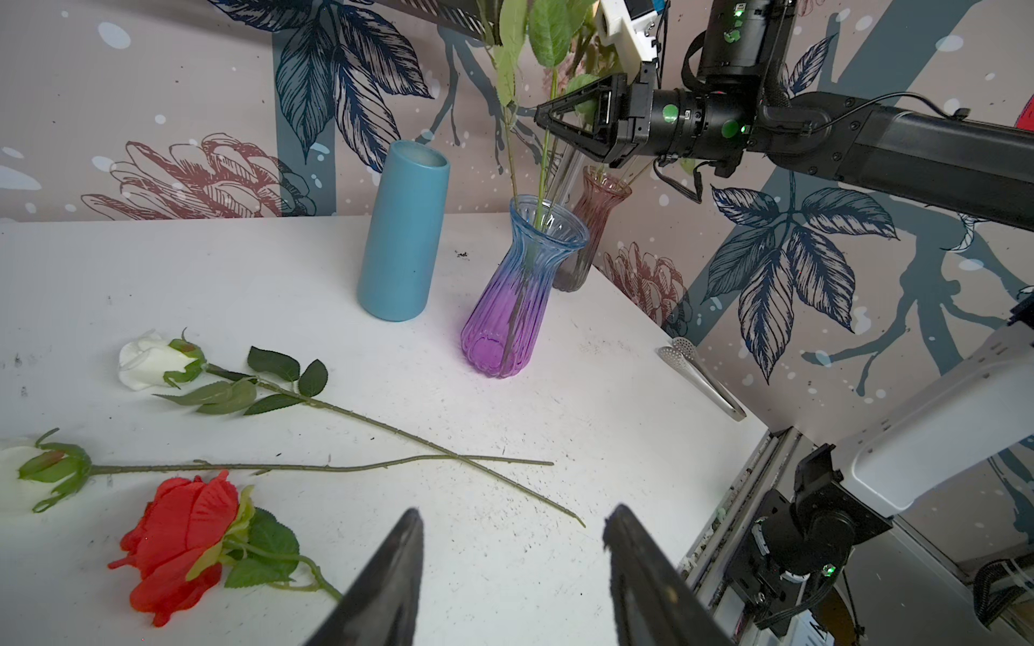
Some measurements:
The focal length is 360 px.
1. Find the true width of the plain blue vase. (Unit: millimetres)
Roughly 85 millimeters
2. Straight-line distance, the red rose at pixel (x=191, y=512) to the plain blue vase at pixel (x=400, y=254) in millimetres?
Roughly 298 millimeters
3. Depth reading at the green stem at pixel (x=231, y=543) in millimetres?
Roughly 274 millimeters
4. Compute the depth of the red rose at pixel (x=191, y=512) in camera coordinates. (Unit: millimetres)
Roughly 258 millimeters
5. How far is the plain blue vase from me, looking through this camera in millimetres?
Roughly 459 millimeters
